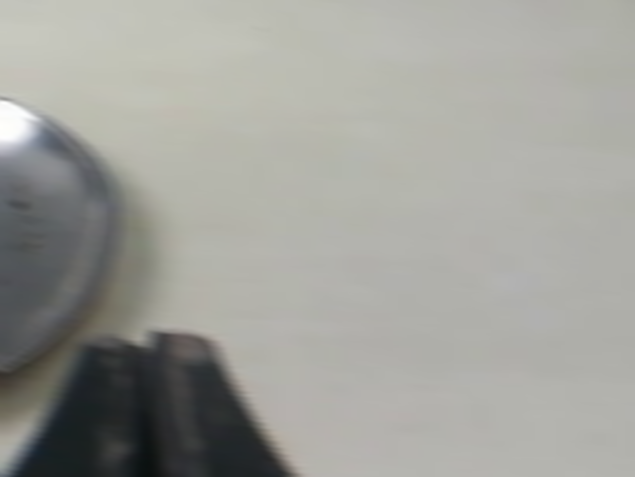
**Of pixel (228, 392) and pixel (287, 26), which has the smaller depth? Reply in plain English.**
Pixel (228, 392) is the nearer one.

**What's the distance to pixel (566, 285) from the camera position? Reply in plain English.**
Roughly 464 mm from the viewpoint.

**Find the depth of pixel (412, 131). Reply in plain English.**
Approximately 535 mm.

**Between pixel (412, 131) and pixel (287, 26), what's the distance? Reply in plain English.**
I get 107 mm.

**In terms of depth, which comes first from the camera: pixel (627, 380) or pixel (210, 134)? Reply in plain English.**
Pixel (627, 380), I think.

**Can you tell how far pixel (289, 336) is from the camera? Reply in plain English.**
Its depth is about 417 mm.

